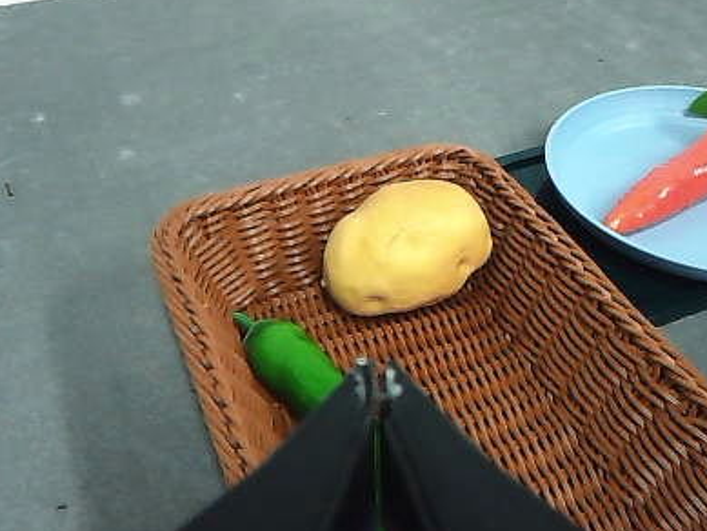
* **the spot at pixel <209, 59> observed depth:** 66.9 cm
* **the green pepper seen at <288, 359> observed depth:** 38.1 cm
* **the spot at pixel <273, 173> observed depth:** 55.8 cm
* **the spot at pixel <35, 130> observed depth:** 59.3 cm
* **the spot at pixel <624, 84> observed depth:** 64.4 cm
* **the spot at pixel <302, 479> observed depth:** 9.4 cm
